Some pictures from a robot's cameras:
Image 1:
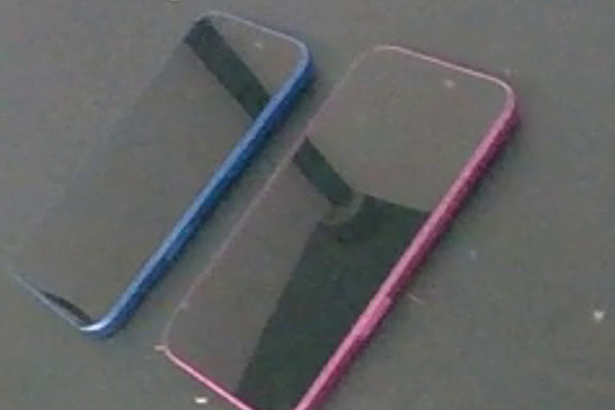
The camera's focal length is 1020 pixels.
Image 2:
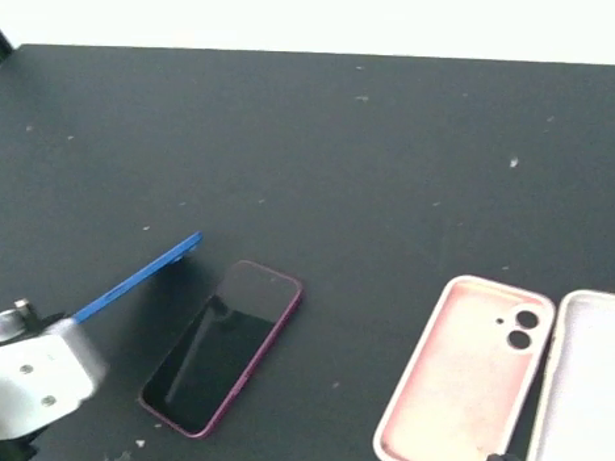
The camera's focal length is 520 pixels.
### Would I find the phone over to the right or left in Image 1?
right

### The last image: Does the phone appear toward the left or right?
left

